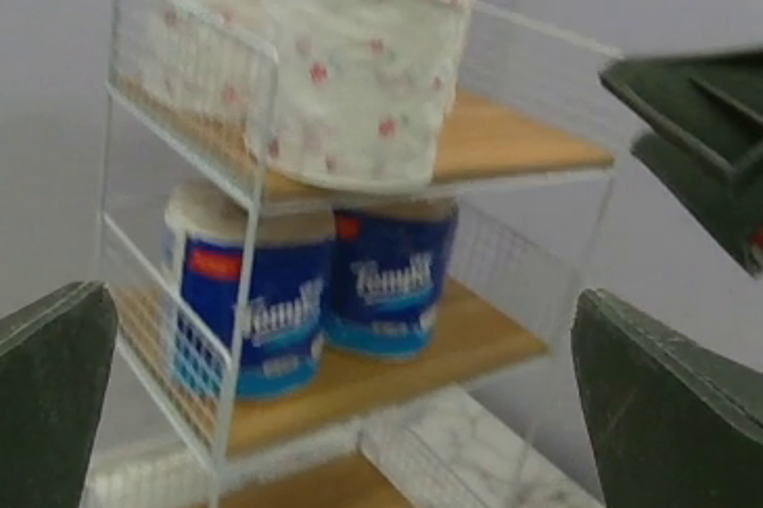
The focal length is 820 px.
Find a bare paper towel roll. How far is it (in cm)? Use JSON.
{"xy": [368, 7], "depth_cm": 38.1}
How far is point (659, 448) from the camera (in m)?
0.111
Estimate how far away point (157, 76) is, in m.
0.500
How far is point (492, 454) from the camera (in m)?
0.914
